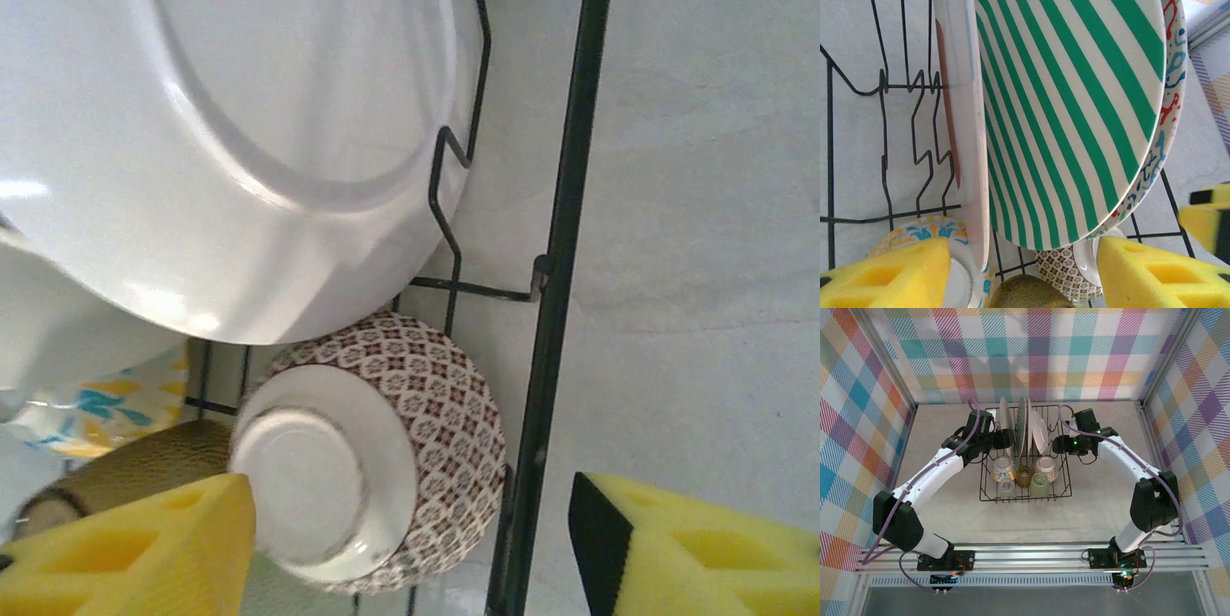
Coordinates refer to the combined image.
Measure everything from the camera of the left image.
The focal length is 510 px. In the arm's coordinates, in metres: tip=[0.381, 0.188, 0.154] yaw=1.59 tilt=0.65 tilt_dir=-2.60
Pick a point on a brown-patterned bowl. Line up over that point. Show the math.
Brown-patterned bowl: pixel (436, 424)
Where the gripper would land: (522, 414)
Offset right in the image ≈ -0.019 m
Offset up in the image ≈ 0.003 m
Image right, in the arm's axes = (cos(yaw), sin(yaw)) = (cos(1.59), sin(1.59)) = (-0.019, 1.000)
Image up, in the arm's axes = (-sin(yaw), cos(yaw)) = (-1.000, -0.019)
Move = offset right × image right + offset up × image up = -0.019 × (-0.019, 1.000) + 0.003 × (-1.000, -0.019) = (-0.003, -0.019) m
Target = tip + move = (0.381, 0.188) + (-0.003, -0.019) = (0.378, 0.169) m
Distance to move = √((-0.003)² + (-0.019)²) = 0.019 m
Lined up already (within 0.02 m)? 0.019 < 0.02, so yes
